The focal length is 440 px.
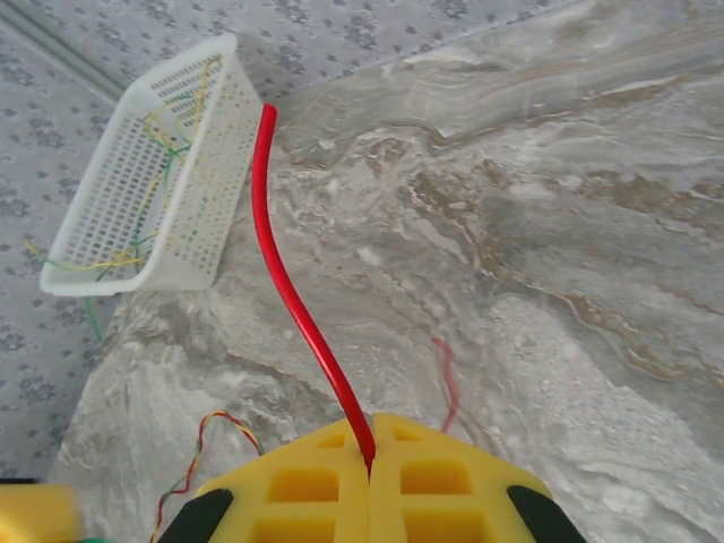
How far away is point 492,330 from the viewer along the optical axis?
33.7 cm

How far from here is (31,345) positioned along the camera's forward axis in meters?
0.621

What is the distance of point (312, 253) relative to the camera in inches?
18.61

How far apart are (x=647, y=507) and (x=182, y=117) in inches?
29.22

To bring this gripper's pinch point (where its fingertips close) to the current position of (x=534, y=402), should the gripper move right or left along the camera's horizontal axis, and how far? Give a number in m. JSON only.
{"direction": "right", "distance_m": 0.116}

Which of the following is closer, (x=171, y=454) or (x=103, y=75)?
(x=171, y=454)

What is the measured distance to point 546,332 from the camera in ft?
1.033

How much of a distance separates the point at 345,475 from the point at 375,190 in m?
0.409

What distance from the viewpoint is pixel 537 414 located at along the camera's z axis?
0.298m

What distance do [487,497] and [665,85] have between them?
0.391 m

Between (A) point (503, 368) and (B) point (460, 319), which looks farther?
(B) point (460, 319)

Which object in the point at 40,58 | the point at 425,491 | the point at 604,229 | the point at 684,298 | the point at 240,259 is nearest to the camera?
the point at 425,491

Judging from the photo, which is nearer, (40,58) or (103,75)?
(40,58)

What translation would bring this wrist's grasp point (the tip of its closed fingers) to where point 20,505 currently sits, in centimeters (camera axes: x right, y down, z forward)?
(-10.3, 3.4, 3.8)

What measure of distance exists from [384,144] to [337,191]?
72 mm

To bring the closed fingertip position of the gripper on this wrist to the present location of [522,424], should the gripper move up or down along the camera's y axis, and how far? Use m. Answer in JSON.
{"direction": "down", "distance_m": 0.069}

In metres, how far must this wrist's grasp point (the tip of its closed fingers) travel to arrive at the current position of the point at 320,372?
0.322

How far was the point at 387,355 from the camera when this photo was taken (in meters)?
0.377

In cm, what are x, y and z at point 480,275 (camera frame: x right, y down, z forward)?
(9.5, 0.3, 36.0)

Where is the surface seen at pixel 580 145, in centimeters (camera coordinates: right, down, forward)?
(17.6, -10.3, 35.5)

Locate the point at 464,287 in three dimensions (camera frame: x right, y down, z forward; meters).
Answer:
(0.083, 0.013, 0.363)

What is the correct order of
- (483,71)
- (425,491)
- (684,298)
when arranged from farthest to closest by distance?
(483,71), (684,298), (425,491)

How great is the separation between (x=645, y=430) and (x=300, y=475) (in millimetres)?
269

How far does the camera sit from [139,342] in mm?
585

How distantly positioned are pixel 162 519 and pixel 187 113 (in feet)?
1.850

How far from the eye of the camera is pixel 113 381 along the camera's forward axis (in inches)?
22.96

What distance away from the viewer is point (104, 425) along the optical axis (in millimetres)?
556
